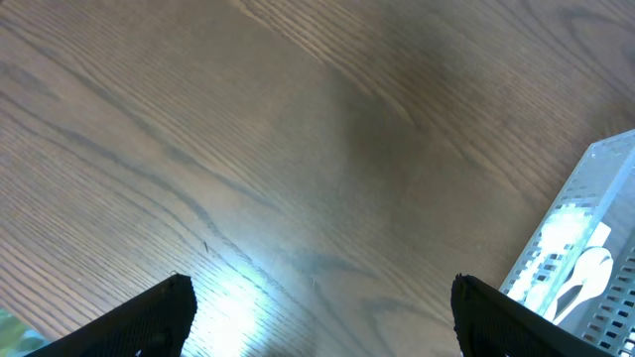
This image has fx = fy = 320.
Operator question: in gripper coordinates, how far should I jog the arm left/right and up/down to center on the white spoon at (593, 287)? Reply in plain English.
To line the gripper up with the white spoon at (593, 287) in its own frame, it should move 32.2 cm right and 20.7 cm down.
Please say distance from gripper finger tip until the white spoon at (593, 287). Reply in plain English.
The distance separating the white spoon at (593, 287) from the fingertips is 43.7 cm.
